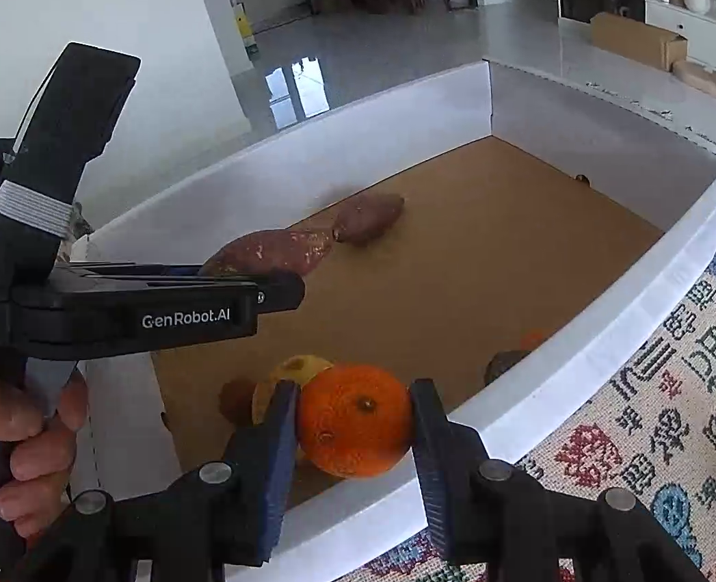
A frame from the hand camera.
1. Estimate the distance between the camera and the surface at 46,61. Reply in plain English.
The camera sees the surface at 46,61 at a depth of 1221 millimetres.
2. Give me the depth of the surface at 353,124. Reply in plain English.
Looking through the camera, the surface at 353,124 is about 383 millimetres away.
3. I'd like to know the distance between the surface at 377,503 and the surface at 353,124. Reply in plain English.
The segment joining the surface at 377,503 and the surface at 353,124 has a length of 341 millimetres.
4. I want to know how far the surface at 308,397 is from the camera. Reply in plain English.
The surface at 308,397 lies at roughly 108 millimetres from the camera.
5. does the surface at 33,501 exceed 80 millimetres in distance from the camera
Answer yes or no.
yes
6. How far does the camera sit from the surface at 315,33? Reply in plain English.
The scene depth at the surface at 315,33 is 3493 millimetres.
